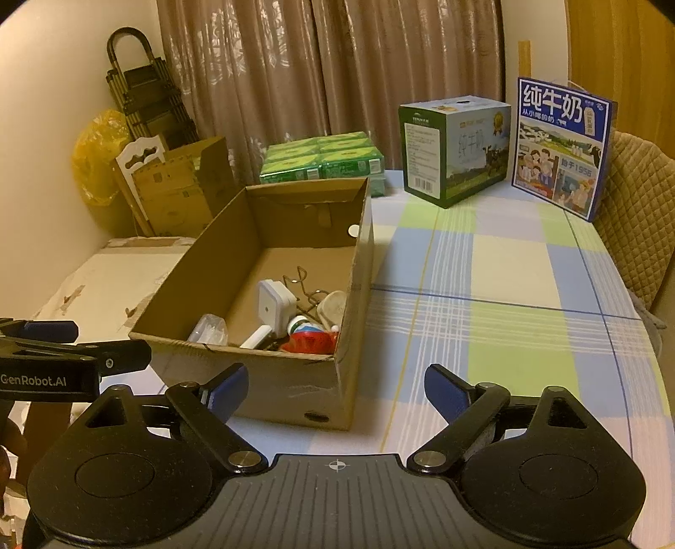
The spot at pixel (301, 117) and the spot at pixel (240, 409): which is further from the camera? spot at pixel (301, 117)
Quick one: the spot at pixel (328, 43) or the spot at pixel (305, 236), which is farther out from the camera? spot at pixel (328, 43)
Farther one, the spot at pixel (525, 66) or the spot at pixel (409, 440)? spot at pixel (525, 66)
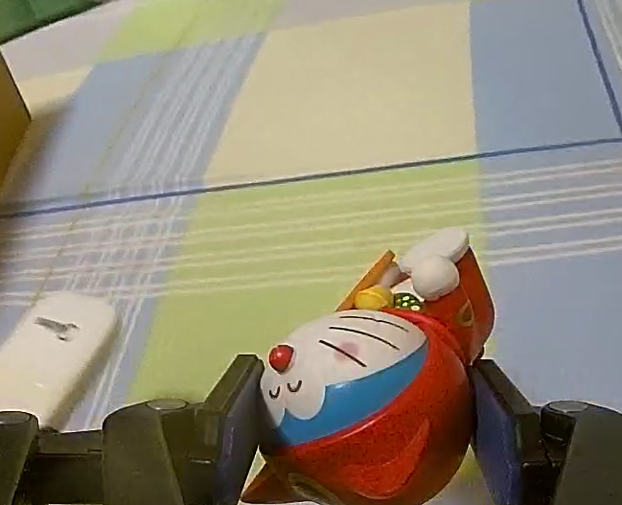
The spot at pixel (455, 279) and the spot at pixel (320, 126): which is further from the camera? spot at pixel (320, 126)
Quick one: the spot at pixel (300, 187) or the spot at pixel (300, 474), which is farther out from the camera? spot at pixel (300, 187)
Farther one, the spot at pixel (100, 219) or the spot at pixel (382, 317)? spot at pixel (100, 219)
